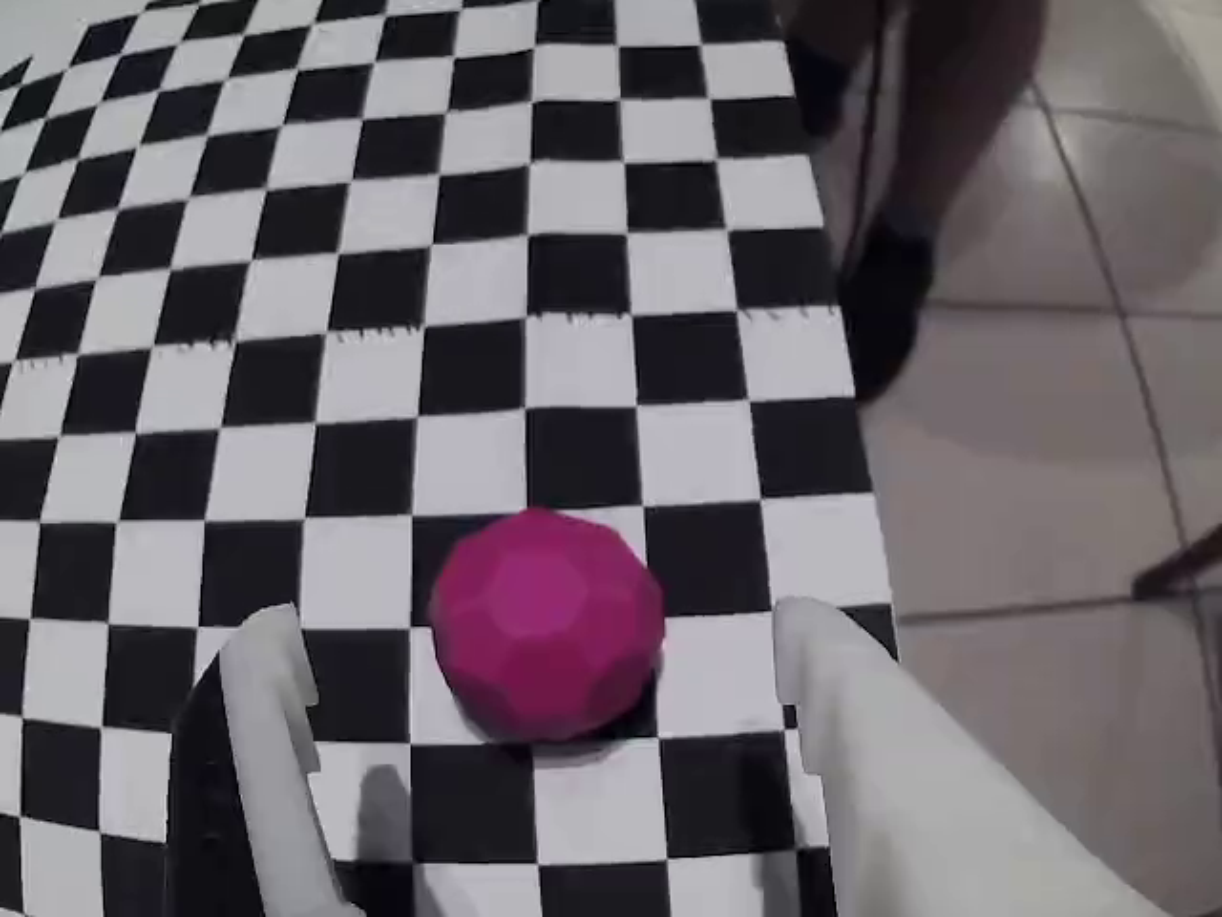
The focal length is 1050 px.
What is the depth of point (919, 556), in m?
0.798
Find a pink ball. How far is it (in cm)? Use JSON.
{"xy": [548, 619], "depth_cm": 13.5}
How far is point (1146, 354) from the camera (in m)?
0.901
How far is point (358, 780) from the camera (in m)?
0.153
